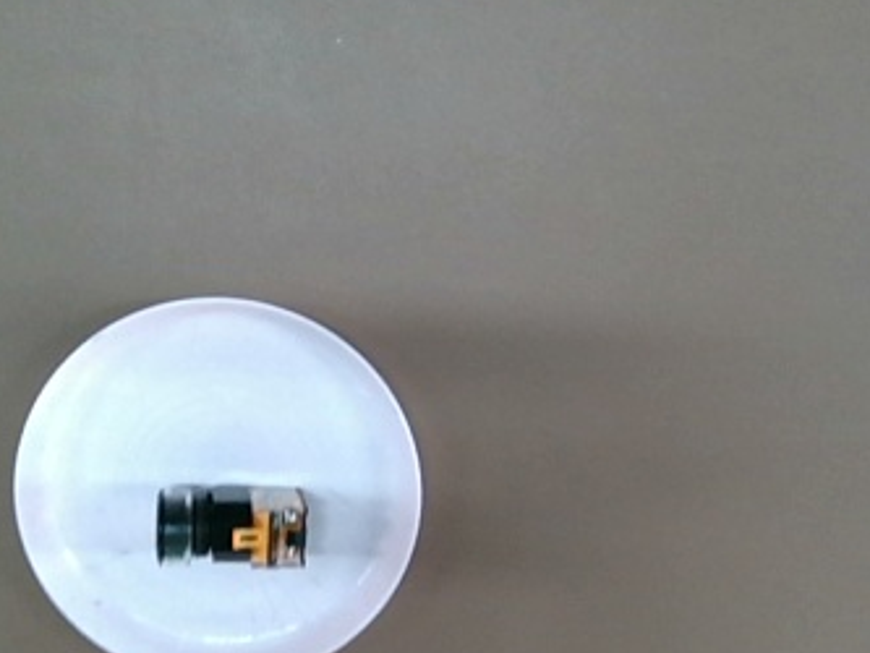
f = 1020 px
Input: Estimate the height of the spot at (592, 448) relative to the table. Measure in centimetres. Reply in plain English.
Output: It's 0.0cm up.
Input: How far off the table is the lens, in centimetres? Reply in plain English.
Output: The camera is at 46.9cm.
